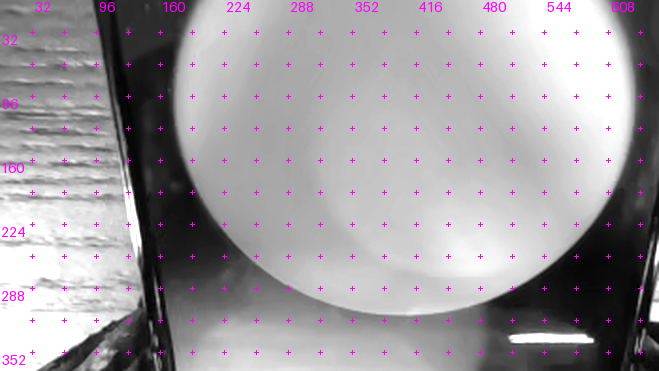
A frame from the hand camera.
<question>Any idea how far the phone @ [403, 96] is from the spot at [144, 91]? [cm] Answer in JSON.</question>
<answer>{"value_cm": 3.2}</answer>
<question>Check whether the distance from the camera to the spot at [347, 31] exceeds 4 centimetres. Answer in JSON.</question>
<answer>{"value": true}</answer>
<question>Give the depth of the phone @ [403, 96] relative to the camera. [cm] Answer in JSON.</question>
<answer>{"value_cm": 7.3}</answer>
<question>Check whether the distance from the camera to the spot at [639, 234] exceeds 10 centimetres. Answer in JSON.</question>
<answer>{"value": false}</answer>
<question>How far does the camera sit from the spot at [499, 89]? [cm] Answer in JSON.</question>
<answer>{"value_cm": 7.2}</answer>
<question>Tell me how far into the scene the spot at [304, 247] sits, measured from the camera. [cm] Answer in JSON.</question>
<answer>{"value_cm": 8.5}</answer>
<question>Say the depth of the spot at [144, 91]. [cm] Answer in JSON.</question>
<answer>{"value_cm": 7.9}</answer>
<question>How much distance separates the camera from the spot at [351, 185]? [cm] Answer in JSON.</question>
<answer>{"value_cm": 8.0}</answer>
